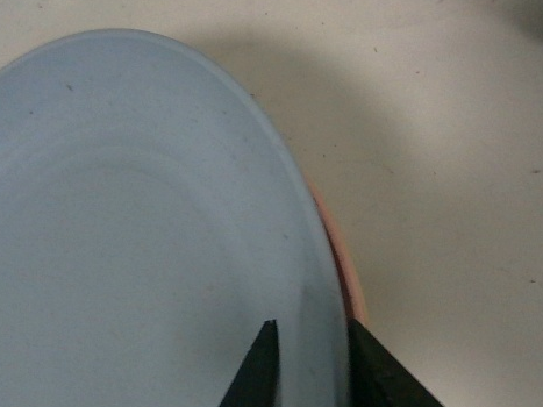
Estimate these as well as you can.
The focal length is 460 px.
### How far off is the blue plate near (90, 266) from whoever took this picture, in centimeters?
15.7 centimeters.

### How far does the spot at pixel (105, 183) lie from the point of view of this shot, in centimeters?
16.6 centimeters.

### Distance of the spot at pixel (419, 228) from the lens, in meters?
0.159 meters.

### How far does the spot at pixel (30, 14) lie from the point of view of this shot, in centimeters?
25.0 centimeters.

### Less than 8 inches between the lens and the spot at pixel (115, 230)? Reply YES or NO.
YES.

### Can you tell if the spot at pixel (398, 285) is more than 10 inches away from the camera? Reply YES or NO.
NO.

